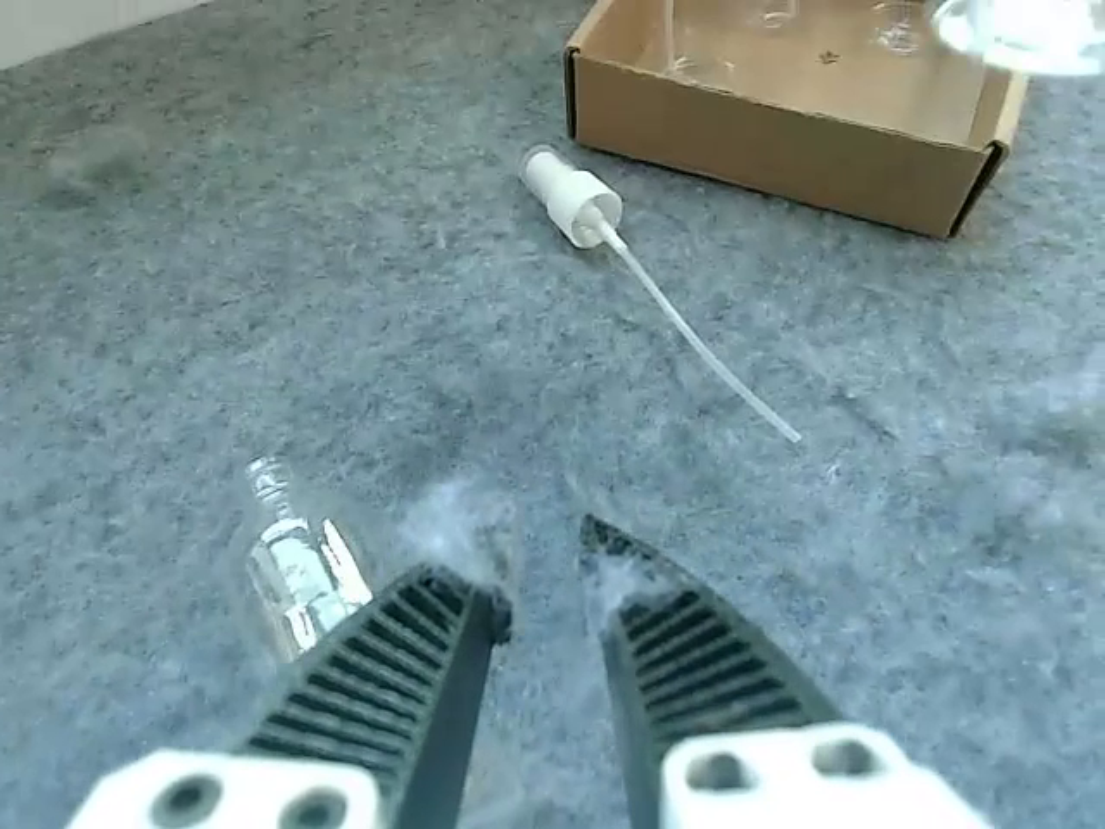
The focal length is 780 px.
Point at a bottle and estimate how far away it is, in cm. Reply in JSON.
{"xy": [304, 562], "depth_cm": 22.8}
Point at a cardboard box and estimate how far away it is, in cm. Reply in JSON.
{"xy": [803, 111], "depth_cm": 26.3}
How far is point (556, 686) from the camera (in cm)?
20.5
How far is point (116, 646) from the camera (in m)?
0.22
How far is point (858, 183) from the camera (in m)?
0.28
